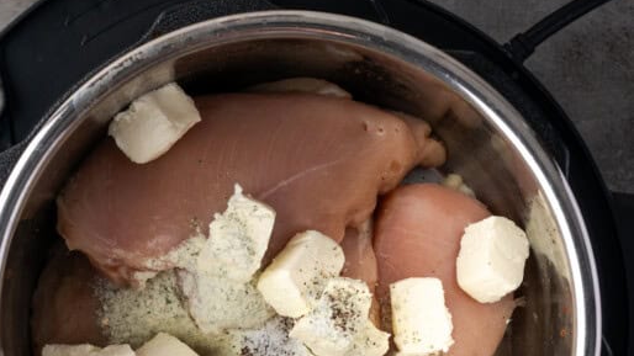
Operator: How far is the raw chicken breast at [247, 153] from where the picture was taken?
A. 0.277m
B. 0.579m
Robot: B.
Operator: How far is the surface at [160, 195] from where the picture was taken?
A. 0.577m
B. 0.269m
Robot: A.
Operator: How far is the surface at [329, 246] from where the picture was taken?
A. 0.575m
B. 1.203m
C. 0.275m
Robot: A.
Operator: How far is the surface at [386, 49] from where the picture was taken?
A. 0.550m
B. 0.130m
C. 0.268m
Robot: A.
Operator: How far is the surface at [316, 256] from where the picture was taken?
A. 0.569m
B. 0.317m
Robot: A.
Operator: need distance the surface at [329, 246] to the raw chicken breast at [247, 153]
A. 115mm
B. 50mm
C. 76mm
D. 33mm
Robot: B.
